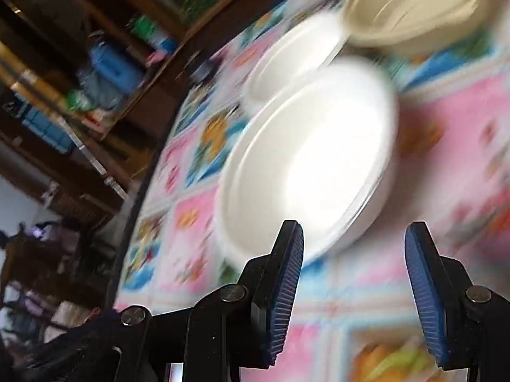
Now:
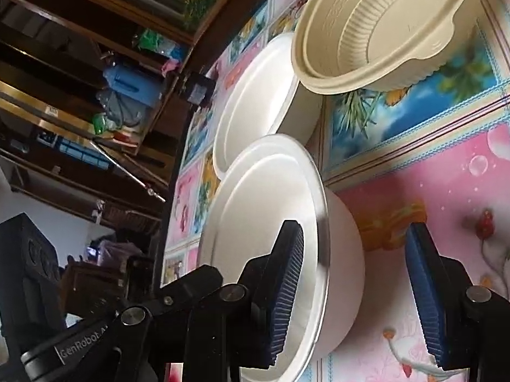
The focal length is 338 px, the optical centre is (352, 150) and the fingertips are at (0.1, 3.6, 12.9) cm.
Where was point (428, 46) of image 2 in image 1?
[453, 19]
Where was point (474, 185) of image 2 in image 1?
[477, 110]
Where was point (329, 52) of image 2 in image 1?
[370, 20]
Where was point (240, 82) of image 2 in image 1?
[274, 46]
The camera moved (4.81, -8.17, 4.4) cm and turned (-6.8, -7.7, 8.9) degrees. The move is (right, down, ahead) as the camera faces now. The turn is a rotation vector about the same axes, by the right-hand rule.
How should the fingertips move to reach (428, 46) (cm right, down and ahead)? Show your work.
Same point in image 1: (453, 19)
Lens distortion: too large to triangulate
Depth ≈ 13.5 cm
Right of the camera ≈ 3.2 cm
Down from the camera ≈ -4.4 cm
From the fingertips = (right, down, depth) - fingertips = (3.2, -4.4, 13.5) - (0.1, 3.6, 12.9) = (3.1, -8.0, 0.6) cm
Between the fingers? no
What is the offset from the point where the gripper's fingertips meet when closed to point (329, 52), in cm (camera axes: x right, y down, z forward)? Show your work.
Same point in image 1: (370, 20)
Lens distortion: small
With the camera's turn undone = (370, 20) rotated by (6.8, 7.7, -8.9) degrees = (393, -35)
Parallax in y = -35 - 52 = -87 px
Pixels from centre = -35 - 150 = -185 px
Depth = (focal length × move down - pixels from centre × move ahead) / parallax = (338 × (-8.17) - (-185) × 4.4) / (-87) = (-2761.46 - (-814)) / (-87) = -1947.46 / (-87) = 22.4 cm
Right of the camera ≈ -1.5 cm
Down from the camera ≈ -6.8 cm
From the fingertips = (right, down, depth) - fingertips = (-1.5, -6.8, 22.4) - (0.1, 3.6, 12.9) = (-1.6, -10.4, 9.5) cm
Between the fingers? no
